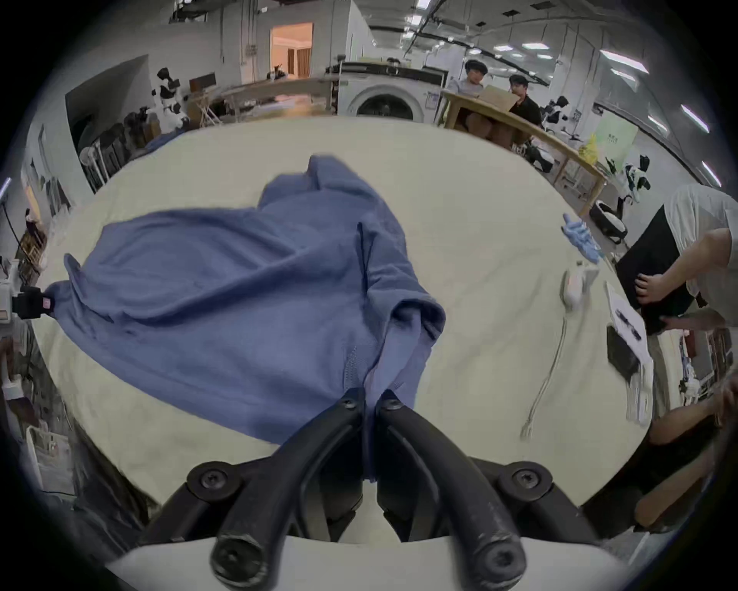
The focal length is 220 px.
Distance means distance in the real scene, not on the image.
- the point at (447, 367)–the point at (536, 210) distance: 47.7 cm
- the point at (536, 210)-the point at (460, 252) closer to camera: The point at (460, 252)
- the point at (447, 367) z distance from camera: 17.6 cm
- viewer distance to the point at (271, 121): 63.1 cm
